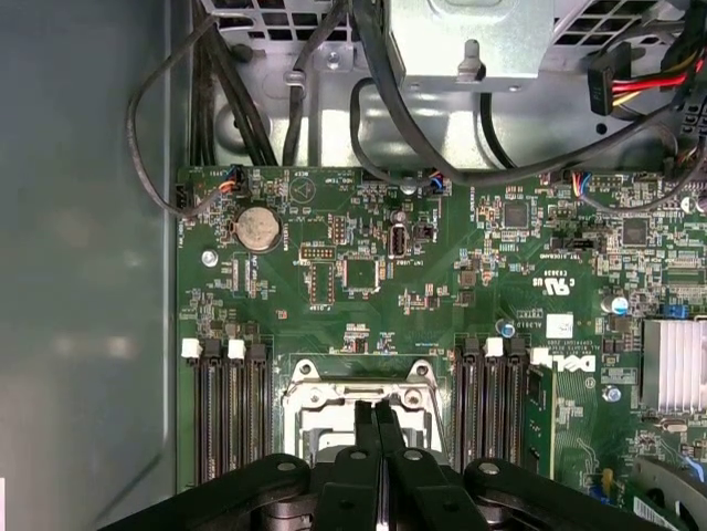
| the finned silver heatsink at (673, 366) observed depth | 20.4 cm |
| the round coin battery at (256, 227) depth value | 20.7 cm |
| range to pixel (287, 362) | 21.4 cm |
| range the round coin battery at (256, 227) to the finned silver heatsink at (673, 366) | 20.7 cm |
| farther object (pixel (146, 460) | pixel (243, 139)) | Pixel (243, 139) |
| closer to camera (the green motherboard at (365, 278) vs pixel (120, 214)) | Pixel (120, 214) |
| pixel (232, 158) distance from lens | 22.9 cm |
